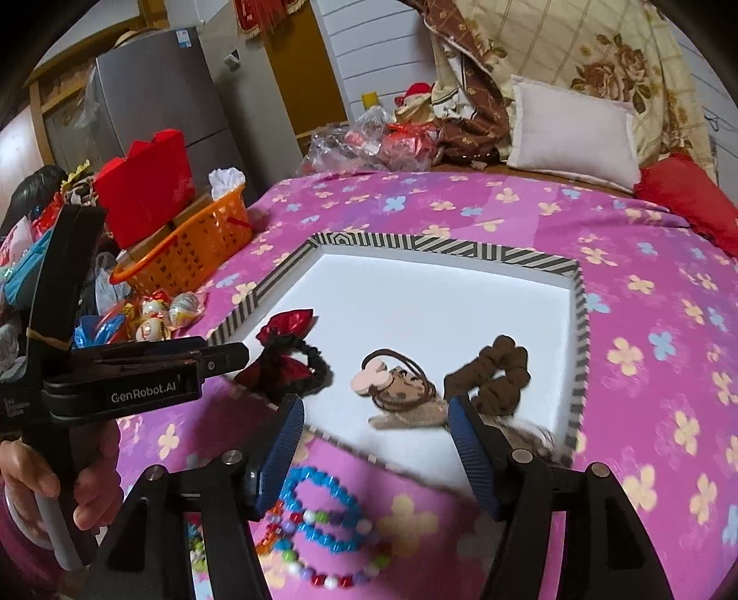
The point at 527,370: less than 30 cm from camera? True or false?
true
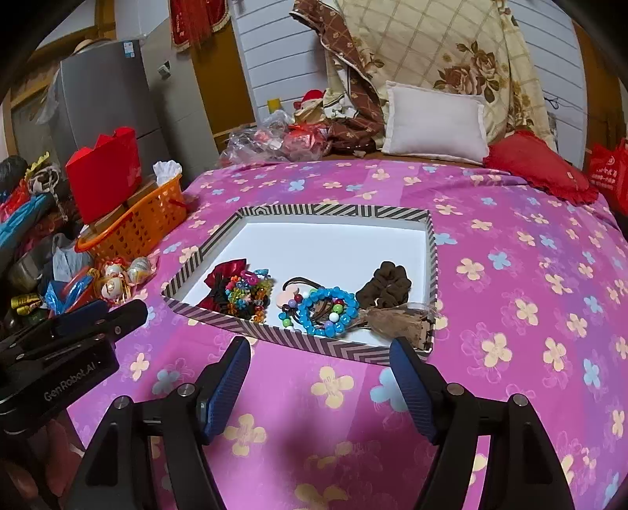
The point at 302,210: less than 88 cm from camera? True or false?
true
